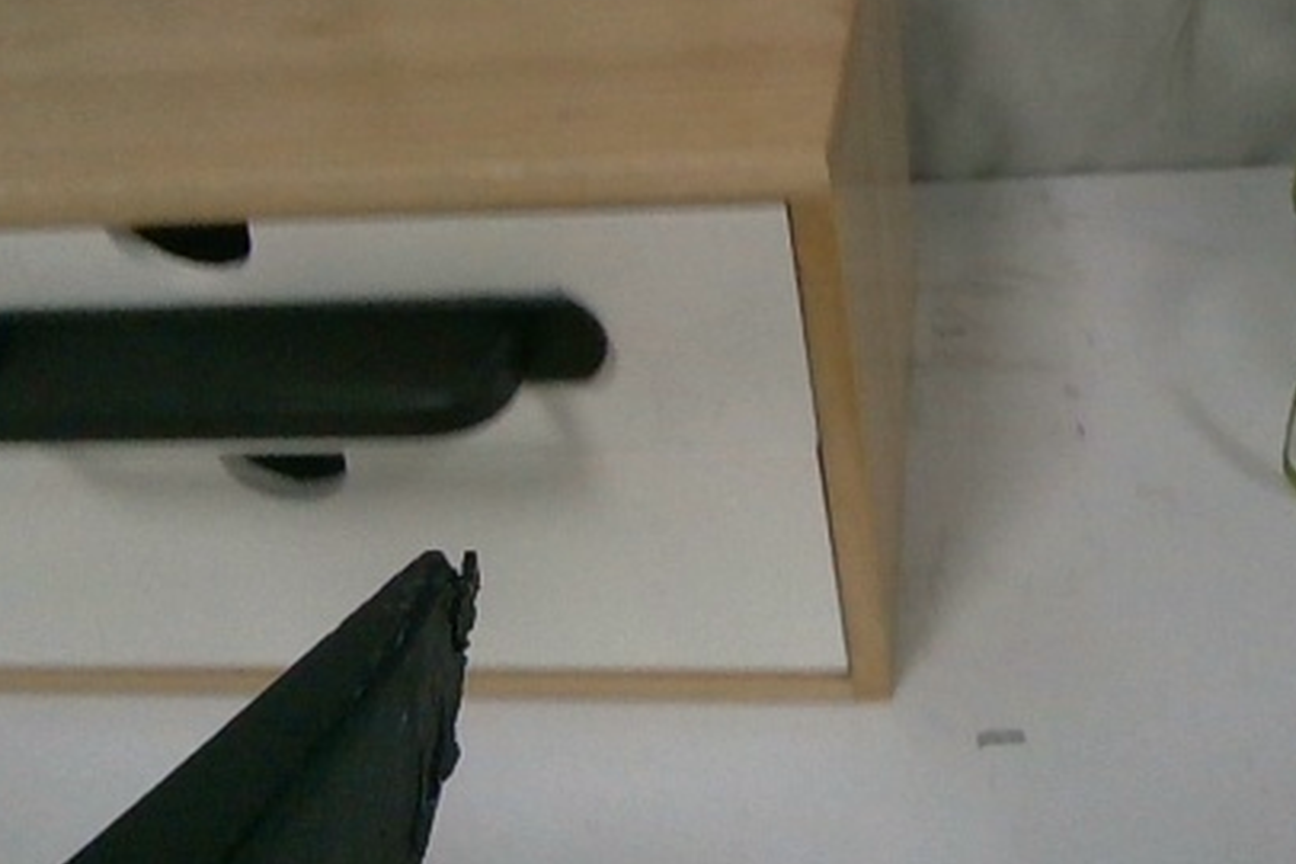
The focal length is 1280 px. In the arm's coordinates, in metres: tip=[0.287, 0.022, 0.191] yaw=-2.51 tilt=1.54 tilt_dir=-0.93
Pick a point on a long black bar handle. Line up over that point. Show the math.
Long black bar handle: pixel (238, 369)
Going straight down, the gripper lands: below the image
Offset right in the image ≈ -0.173 m
Offset up in the image ≈ 0.194 m
Image right, in the arm's axes = (cos(yaw), sin(yaw)) = (cos(-2.51), sin(-2.51)) = (-0.807, -0.590)
Image up, in the arm's axes = (-sin(yaw), cos(yaw)) = (0.590, -0.807)
Move = offset right × image right + offset up × image up = -0.173 × (-0.807, -0.590) + 0.194 × (0.590, -0.807) = (0.254, -0.054) m
Target = tip + move = (0.287, 0.022) + (0.254, -0.054) = (0.541, -0.032) m
Length of the move = √(0.254² + (-0.054)²) = 0.260 m
Already lined up (within 0.02 m)? 0.260 ≥ 0.02, so no
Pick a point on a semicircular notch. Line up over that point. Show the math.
Semicircular notch: pixel (193, 248)
Going straight down, the gripper lands: below the image
Offset right in the image ≈ -0.188 m
Offset up in the image ≈ 0.218 m
Image right, in the arm's axes = (cos(yaw), sin(yaw)) = (cos(-2.51), sin(-2.51)) = (-0.807, -0.590)
Image up, in the arm's axes = (-sin(yaw), cos(yaw)) = (0.590, -0.807)
Move = offset right × image right + offset up × image up = -0.188 × (-0.807, -0.590) + 0.218 × (0.590, -0.807) = (0.280, -0.065) m
Target = tip + move = (0.287, 0.022) + (0.280, -0.065) = (0.567, -0.043) m
Length of the move = √(0.280² + (-0.065)²) = 0.287 m
Already lined up (within 0.02 m)? 0.287 ≥ 0.02, so no
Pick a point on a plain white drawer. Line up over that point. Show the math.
Plain white drawer: pixel (609, 580)
Going straight down, the gripper lands: below the image
Offset right in the image ≈ -0.098 m
Offset up in the image ≈ 0.219 m
Image right, in the arm's axes = (cos(yaw), sin(yaw)) = (cos(-2.51), sin(-2.51)) = (-0.807, -0.590)
Image up, in the arm's axes = (-sin(yaw), cos(yaw)) = (0.590, -0.807)
Move = offset right × image right + offset up × image up = -0.098 × (-0.807, -0.590) + 0.219 × (0.590, -0.807) = (0.208, -0.119) m
Target = tip + move = (0.287, 0.022) + (0.208, -0.119) = (0.495, -0.097) m
Length of the move = √(0.208² + (-0.119)²) = 0.240 m
Already lined up (within 0.02 m)? 0.240 ≥ 0.02, so no
